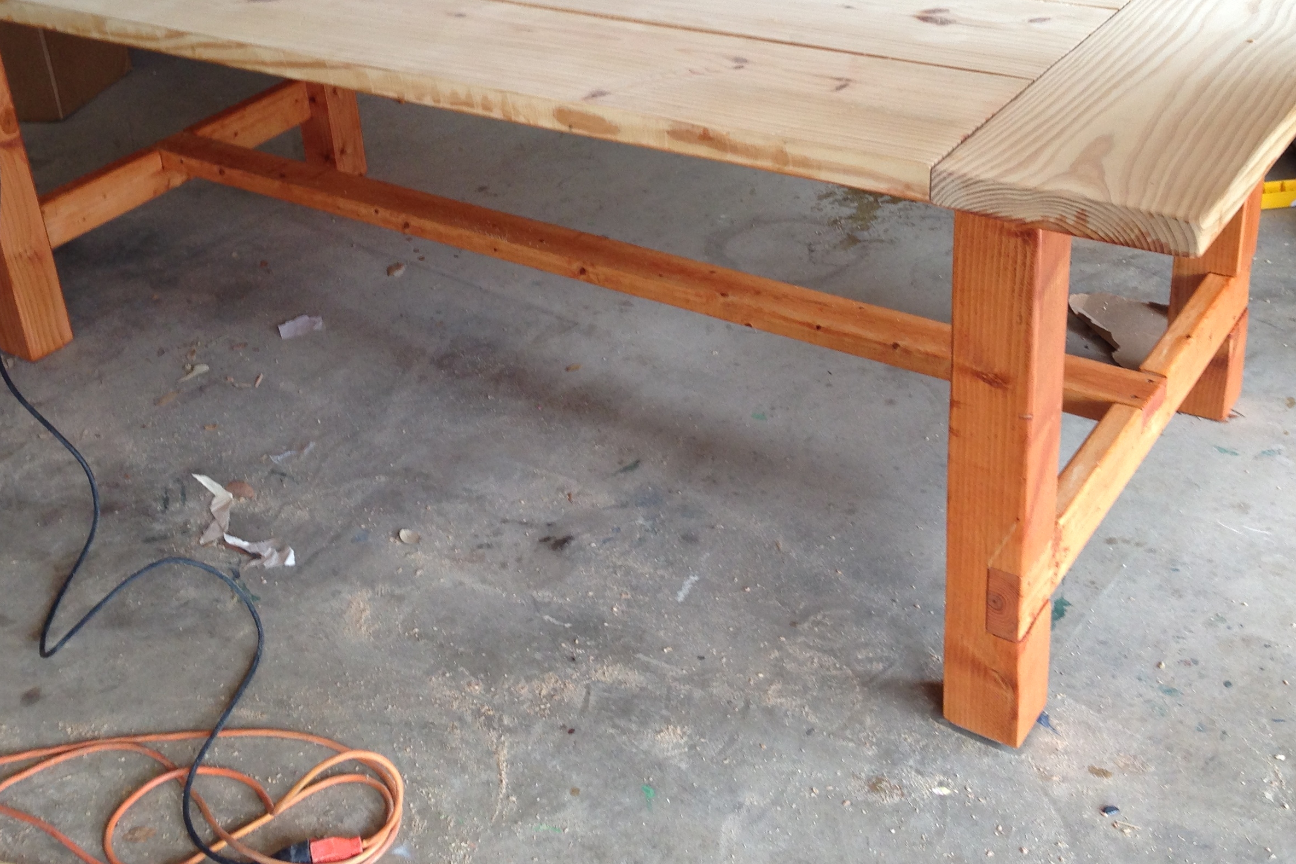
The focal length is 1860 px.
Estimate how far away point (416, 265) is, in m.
3.509
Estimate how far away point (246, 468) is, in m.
2.958
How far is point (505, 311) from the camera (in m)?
3.325
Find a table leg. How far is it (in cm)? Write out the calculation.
Location: (1003, 470)
Opposite edges: (992, 738), (1010, 224)
Apparent span = √((1010 − 992)² + (738 − 224)²) = 514 px
Real span ≈ 61.2 cm
Depth = focal length × real span / apparent span = 1860 × 61.2 / 514 = 221.5 cm
